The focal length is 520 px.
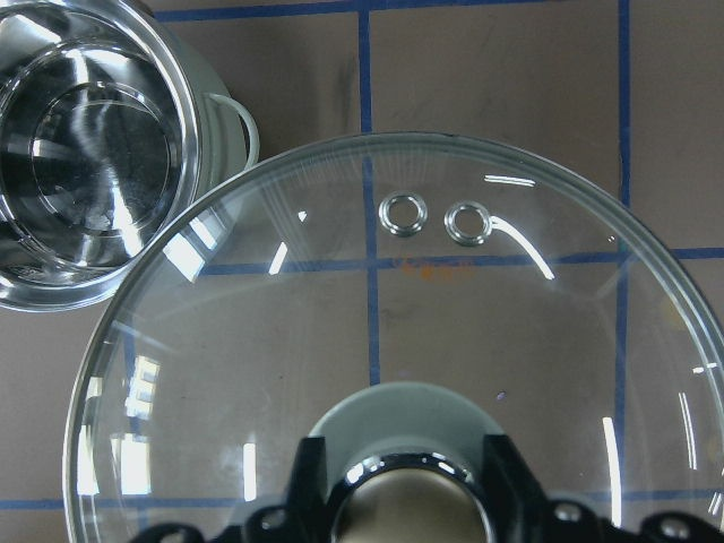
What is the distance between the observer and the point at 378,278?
19.09 inches

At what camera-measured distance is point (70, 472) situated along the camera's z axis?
204 mm

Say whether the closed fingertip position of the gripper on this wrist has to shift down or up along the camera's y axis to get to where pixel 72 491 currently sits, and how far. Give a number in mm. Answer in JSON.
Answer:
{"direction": "down", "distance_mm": 27}

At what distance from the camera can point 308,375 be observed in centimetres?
47.9

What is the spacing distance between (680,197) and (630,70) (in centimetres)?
12.4

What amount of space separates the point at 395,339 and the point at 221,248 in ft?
0.92

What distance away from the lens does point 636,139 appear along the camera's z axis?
18.76 inches

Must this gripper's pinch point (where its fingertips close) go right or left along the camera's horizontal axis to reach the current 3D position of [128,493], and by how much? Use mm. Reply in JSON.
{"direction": "left", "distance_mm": 112}

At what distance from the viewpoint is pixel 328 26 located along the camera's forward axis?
18.82 inches

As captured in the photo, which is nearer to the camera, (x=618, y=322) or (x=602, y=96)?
(x=618, y=322)

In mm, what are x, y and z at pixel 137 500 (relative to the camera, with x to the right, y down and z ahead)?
(-98, 98, 221)

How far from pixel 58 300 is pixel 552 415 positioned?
424 millimetres

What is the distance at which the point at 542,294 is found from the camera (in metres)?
0.47

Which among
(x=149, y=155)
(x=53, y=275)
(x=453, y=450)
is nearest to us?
(x=453, y=450)

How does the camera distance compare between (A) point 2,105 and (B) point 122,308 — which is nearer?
(B) point 122,308

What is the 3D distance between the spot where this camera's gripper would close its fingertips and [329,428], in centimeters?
2.5

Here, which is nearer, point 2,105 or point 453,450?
point 453,450

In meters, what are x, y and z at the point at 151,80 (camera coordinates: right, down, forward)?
(-0.181, -0.156, 0.434)

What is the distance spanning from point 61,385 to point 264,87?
358 millimetres

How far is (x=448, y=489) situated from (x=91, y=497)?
0.15m

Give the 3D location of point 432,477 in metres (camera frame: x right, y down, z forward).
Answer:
(0.017, 0.056, 0.140)

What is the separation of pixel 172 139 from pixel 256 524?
0.41 meters

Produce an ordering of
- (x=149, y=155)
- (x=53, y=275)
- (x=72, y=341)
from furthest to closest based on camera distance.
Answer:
(x=72, y=341) → (x=149, y=155) → (x=53, y=275)

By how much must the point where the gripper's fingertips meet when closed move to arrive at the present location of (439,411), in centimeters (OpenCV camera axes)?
(1.1, -1.6, 0.2)

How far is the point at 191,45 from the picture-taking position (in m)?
0.48

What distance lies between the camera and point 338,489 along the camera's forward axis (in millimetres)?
142

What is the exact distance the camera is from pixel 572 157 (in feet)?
1.58
